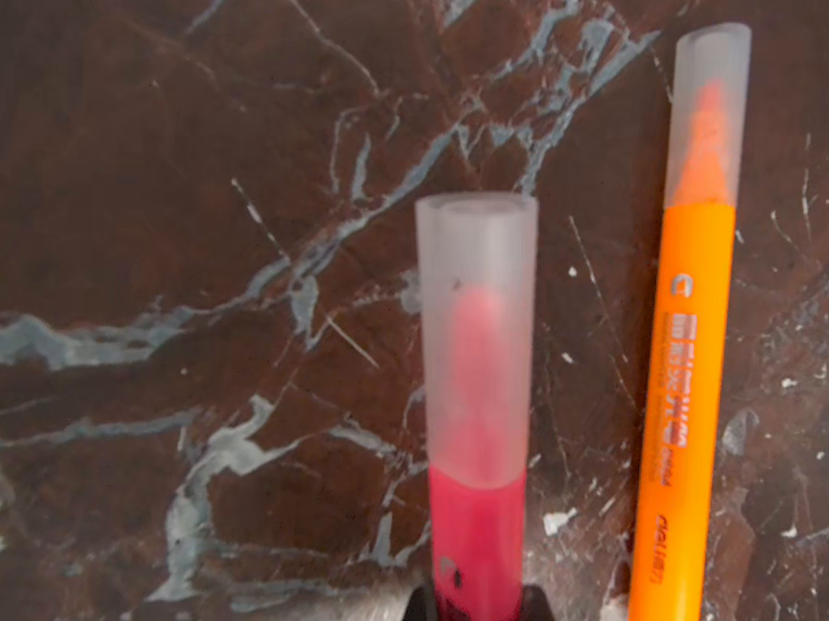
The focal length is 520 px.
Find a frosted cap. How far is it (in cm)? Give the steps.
Pixel: (711, 65)
Edges: (671, 112), (743, 118)
Apparent size = √((743 − 671)² + (118 − 112)²) = 72 px
Physical size ≈ 1.5 cm
Distance = focal length × physical size ÷ apparent size = 520 × 1.5 ÷ 72 = 10.8 cm
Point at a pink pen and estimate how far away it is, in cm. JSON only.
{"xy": [471, 563], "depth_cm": 8.0}
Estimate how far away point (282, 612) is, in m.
0.109
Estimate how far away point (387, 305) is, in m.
0.110
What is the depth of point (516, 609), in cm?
8.3
